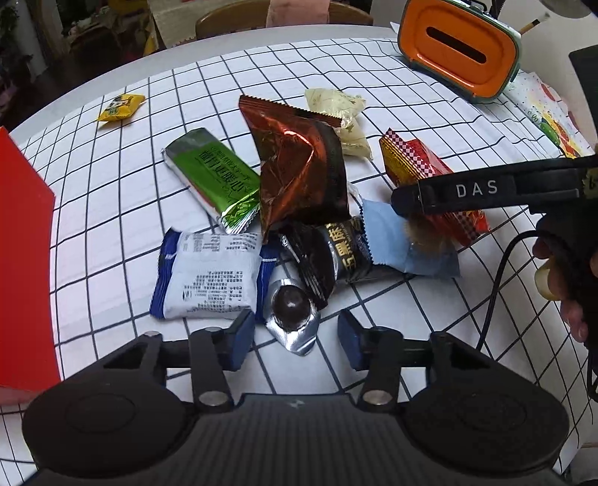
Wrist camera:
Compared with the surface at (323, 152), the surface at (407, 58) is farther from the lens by 7.4 inches.
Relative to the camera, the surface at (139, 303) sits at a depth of 6.8 inches.
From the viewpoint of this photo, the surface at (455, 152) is 10.4 inches away.
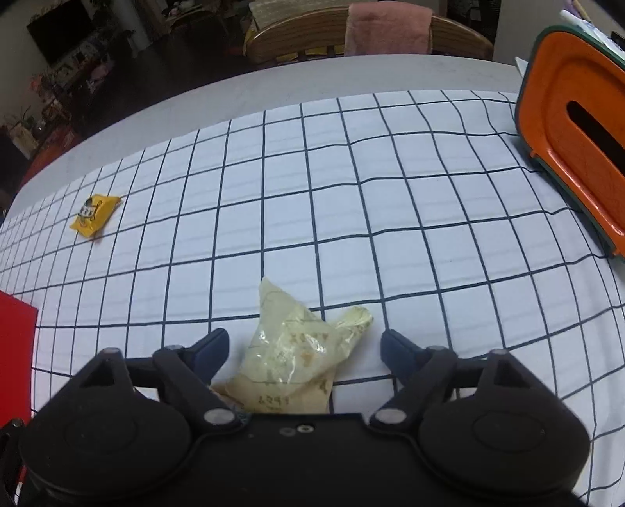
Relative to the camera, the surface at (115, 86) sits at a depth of 91.2 inches.
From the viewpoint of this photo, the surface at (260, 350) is 5.1 inches away.
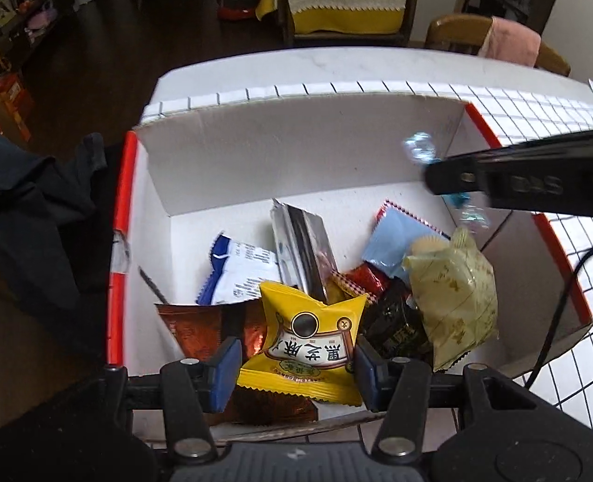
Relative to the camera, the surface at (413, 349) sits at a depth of 7.8 inches.
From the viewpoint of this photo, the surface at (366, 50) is 19.9 inches away.
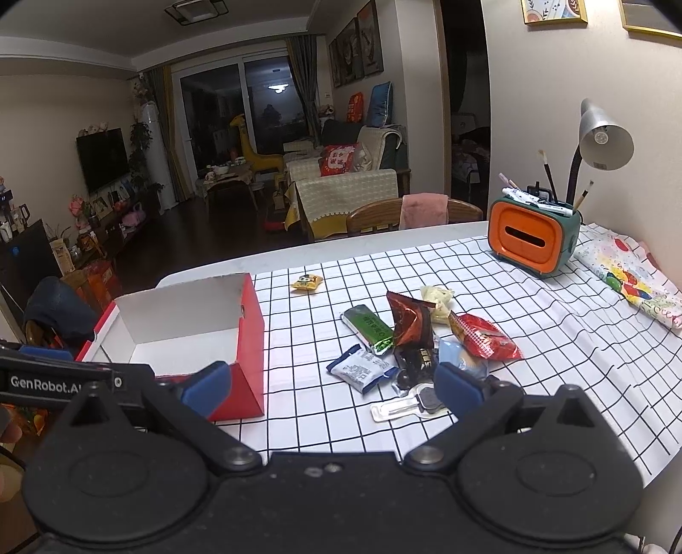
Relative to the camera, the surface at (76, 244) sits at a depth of 91.1 inches.
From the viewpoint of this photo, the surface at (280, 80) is 160.1 inches away.
